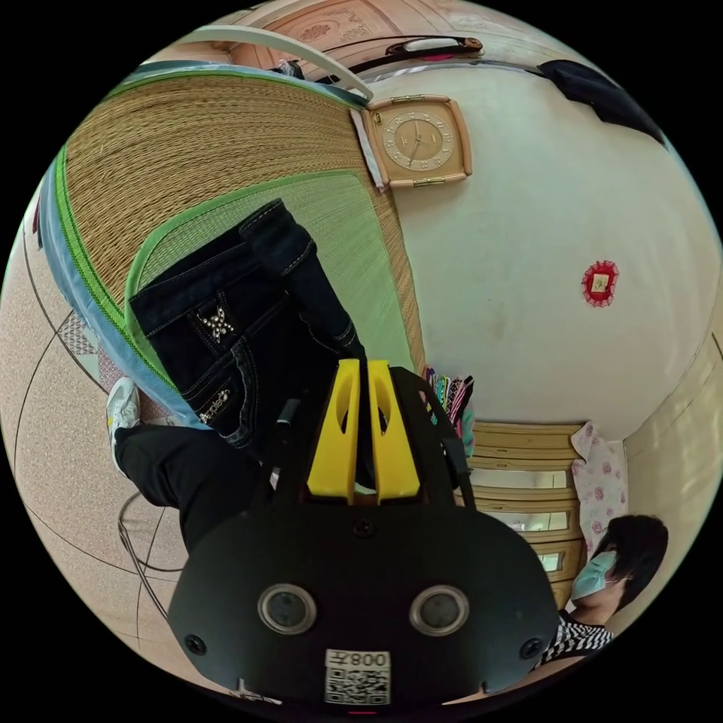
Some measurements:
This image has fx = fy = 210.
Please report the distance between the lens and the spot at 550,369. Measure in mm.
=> About 1147mm
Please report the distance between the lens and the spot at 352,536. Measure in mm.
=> About 45mm
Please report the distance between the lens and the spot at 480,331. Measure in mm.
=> About 1164mm
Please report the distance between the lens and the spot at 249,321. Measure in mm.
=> About 246mm
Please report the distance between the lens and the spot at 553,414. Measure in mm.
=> About 1477mm
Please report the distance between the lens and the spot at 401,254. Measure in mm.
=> About 875mm
